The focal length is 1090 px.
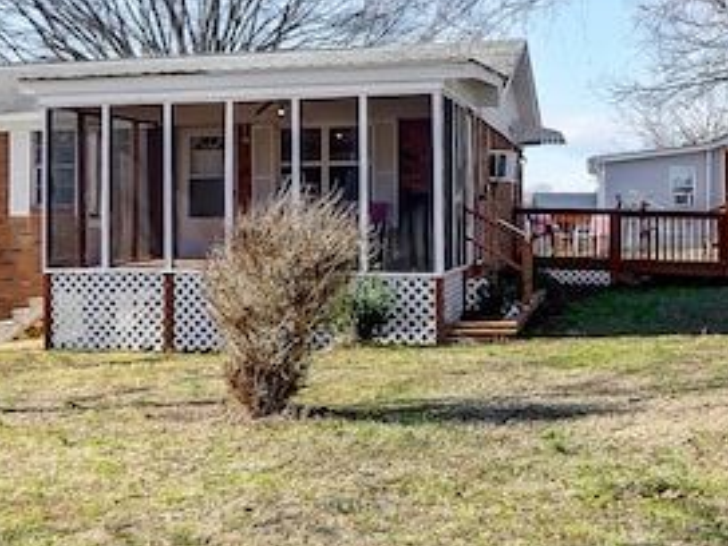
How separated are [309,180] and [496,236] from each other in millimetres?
3249

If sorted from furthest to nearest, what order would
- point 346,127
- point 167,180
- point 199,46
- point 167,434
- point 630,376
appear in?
point 199,46 > point 346,127 > point 167,180 > point 630,376 > point 167,434

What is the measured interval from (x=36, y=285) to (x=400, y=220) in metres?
5.82

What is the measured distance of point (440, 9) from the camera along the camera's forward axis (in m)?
11.5

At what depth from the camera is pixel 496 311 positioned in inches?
546

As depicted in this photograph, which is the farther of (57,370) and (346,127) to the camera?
(346,127)

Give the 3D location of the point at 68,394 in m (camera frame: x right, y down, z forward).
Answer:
(-2.55, 1.05, 9.30)

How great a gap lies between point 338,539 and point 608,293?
40.8 feet

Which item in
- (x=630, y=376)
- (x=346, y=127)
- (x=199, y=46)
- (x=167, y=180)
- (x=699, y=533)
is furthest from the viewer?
(x=199, y=46)

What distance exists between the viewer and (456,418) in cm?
789

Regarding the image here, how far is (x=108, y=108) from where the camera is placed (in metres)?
12.6

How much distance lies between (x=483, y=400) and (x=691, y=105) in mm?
32324

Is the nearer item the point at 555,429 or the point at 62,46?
the point at 555,429

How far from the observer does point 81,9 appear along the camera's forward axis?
25.1 m

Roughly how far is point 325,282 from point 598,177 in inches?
994

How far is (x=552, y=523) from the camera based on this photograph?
5.38 m

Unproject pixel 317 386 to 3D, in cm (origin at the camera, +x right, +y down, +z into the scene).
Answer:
(-41, 95, 932)

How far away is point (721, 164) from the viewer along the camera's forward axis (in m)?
28.8

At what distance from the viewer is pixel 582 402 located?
8505mm

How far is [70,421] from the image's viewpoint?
8.02 metres

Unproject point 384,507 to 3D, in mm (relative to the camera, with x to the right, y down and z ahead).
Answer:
(87, 1172, 5649)

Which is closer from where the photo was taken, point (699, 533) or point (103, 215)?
point (699, 533)

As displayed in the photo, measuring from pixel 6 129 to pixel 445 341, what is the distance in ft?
26.4
